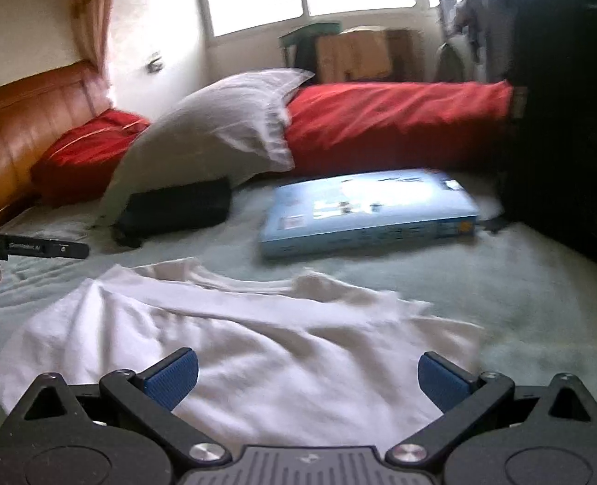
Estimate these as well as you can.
Distance, the pale green bed cover near [529, 307] to the black pouch near [174, 210]?
Answer:
0.509 meters.
I want to know how far pixel [498, 351] is from the camera.
Answer:
0.219 meters.
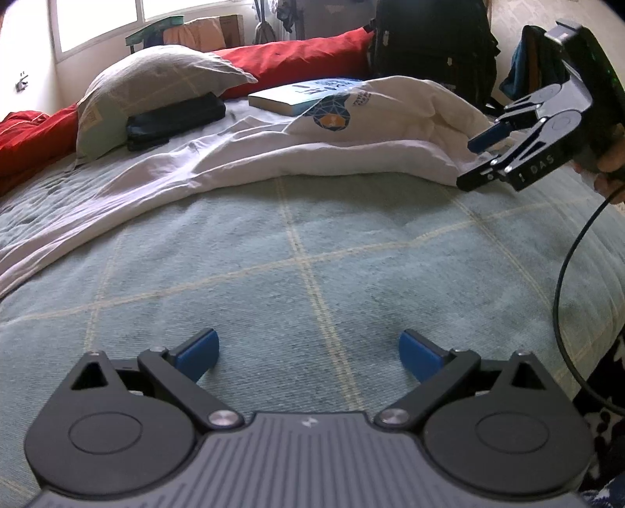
Distance, the green checked bedspread near [312, 242] to pixel [525, 294]?
Answer:
0.163 meters.
I want to know how far the green checked bedspread near [312, 242] is from the camera.
Answer:
0.212 meters.
